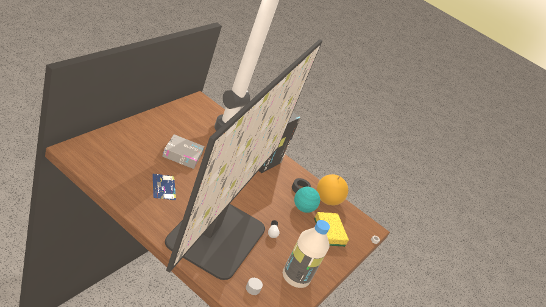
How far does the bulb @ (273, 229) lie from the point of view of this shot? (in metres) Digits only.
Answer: 1.41
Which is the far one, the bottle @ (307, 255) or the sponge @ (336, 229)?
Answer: sponge
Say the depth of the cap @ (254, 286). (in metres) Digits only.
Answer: 1.26
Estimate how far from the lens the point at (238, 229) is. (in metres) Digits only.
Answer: 1.39
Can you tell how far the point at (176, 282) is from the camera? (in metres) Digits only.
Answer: 2.15
